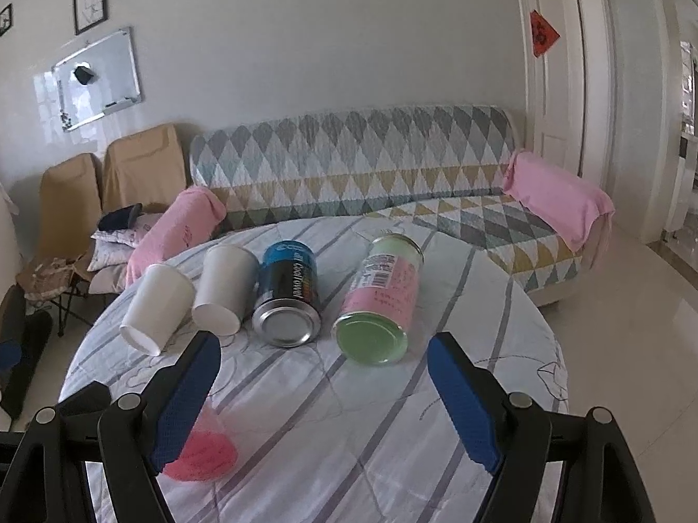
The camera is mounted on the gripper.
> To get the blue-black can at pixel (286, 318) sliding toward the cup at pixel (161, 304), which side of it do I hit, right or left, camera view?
Right.
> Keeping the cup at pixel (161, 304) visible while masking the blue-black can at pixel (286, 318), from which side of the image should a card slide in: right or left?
Right.
